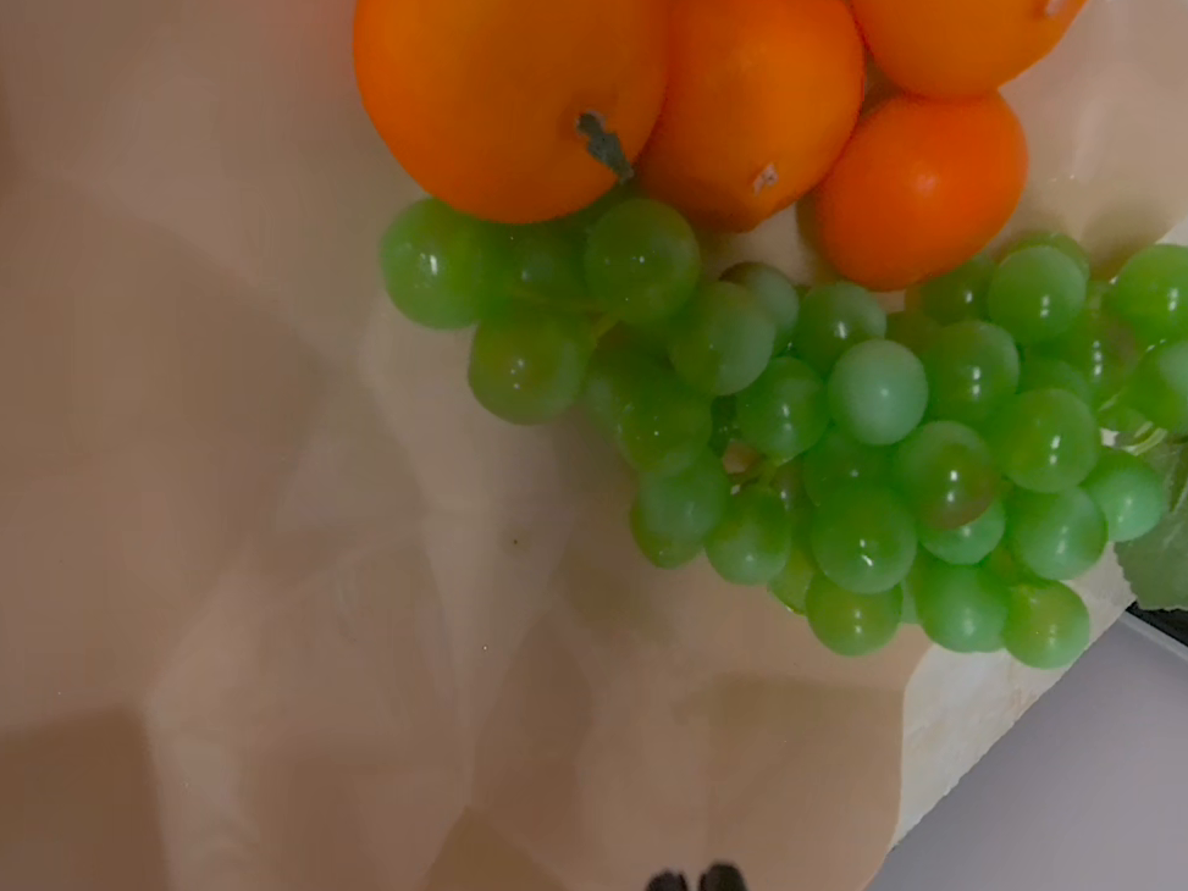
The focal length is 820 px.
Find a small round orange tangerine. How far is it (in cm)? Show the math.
Pixel: (918, 194)
Endpoints: (816, 194), (1020, 191)
Size in the image = sqrt((1020 - 816)**2 + (194 - 191)**2) = 204 px
Real size ~ 3.9 cm
Distance = focal length * real size / size in the image = 820 * 3.9 / 204 = 15.7 cm
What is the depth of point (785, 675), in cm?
20.9
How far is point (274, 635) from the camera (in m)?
0.13
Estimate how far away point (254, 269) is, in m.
0.12
